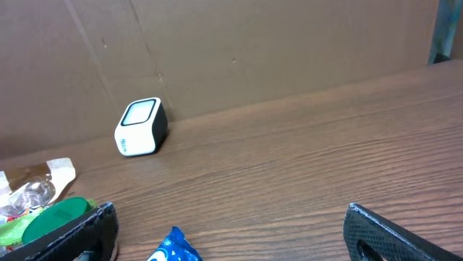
Input: Is the green-lidded jar seen at 68,209 sitting left or right of the fingertips?
a. left b. right
Output: a.
Input: If the gripper moves 60 mm in the direction it points, is it still short of the green-lidded jar seen at 68,209, or not?
a. Yes b. No
Output: a.
